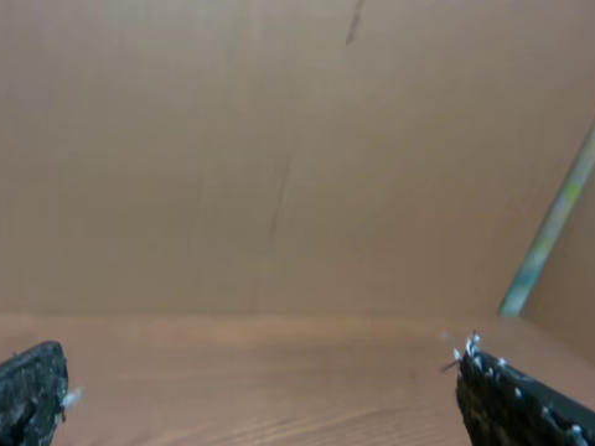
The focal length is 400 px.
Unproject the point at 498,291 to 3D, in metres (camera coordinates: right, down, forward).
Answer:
(0.496, 0.171, 1.032)

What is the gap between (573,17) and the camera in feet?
2.63

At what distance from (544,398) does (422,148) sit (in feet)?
2.48

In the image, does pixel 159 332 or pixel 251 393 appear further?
pixel 159 332

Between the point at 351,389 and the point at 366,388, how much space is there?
28 millimetres

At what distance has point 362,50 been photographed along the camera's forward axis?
663 mm

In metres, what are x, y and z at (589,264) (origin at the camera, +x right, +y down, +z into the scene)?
(0.654, 0.093, 0.949)

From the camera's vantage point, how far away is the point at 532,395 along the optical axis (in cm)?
7.3

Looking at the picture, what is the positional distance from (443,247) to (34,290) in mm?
790

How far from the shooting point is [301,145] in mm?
684

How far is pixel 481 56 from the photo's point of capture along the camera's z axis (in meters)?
0.76

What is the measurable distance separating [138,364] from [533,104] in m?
0.88

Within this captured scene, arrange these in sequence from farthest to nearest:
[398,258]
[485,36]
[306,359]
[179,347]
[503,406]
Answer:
1. [398,258]
2. [485,36]
3. [306,359]
4. [179,347]
5. [503,406]

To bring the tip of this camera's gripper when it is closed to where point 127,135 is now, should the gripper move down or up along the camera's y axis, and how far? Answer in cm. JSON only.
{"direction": "up", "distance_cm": 16.2}

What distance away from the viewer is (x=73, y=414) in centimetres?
45.9

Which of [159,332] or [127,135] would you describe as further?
[159,332]

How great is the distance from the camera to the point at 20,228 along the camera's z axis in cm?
55.8

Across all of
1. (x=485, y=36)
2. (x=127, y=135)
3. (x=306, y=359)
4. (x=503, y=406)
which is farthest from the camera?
(x=485, y=36)

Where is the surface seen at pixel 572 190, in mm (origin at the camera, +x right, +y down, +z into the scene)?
(633, -76, 974)

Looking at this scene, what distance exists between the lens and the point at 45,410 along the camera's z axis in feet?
0.27

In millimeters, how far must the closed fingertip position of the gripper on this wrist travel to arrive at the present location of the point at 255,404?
511

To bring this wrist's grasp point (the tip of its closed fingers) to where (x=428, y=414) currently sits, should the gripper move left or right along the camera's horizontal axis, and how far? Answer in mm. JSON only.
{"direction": "right", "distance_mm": 208}

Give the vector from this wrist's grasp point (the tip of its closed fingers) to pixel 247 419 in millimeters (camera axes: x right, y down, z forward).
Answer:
(-59, 226, 432)

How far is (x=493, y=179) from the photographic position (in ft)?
2.89

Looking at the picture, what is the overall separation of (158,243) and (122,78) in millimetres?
258

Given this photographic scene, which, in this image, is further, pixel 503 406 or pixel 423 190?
pixel 423 190

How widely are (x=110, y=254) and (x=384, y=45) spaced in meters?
0.56
